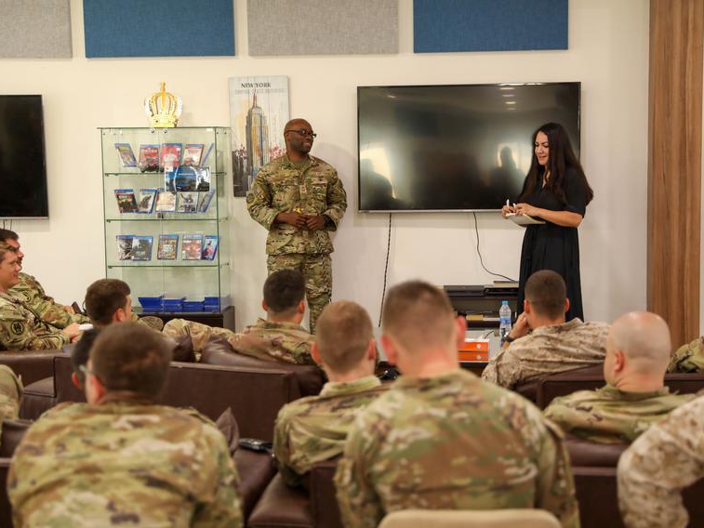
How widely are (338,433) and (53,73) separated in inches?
201

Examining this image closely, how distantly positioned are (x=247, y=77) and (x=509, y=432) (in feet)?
16.4

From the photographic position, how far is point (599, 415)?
211 cm

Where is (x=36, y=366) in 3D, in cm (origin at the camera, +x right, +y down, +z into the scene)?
(-146, 48, 390)

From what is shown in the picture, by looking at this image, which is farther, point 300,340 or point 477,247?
point 477,247

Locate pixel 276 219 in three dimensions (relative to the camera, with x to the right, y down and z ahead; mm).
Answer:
(-530, -311, 5912)

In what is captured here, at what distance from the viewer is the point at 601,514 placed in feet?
6.28

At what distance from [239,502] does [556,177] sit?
376 cm

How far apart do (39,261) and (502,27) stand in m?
3.91

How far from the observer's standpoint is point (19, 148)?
6344 millimetres

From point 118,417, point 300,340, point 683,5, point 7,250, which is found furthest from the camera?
point 683,5

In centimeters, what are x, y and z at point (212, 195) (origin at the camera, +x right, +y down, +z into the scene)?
(-101, -50, 611)

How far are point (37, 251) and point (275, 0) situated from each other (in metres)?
2.64

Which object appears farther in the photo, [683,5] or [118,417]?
[683,5]

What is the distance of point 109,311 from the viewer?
3.45 m

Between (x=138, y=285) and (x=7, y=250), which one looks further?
(x=138, y=285)

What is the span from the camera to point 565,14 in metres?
5.95

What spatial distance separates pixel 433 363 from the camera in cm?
172

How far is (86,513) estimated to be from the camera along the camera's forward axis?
1.62 m

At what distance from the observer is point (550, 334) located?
3.07m

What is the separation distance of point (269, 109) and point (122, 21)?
4.18ft

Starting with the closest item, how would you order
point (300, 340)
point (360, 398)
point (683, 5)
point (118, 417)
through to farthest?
point (118, 417) < point (360, 398) < point (300, 340) < point (683, 5)

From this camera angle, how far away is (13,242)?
4.85 meters
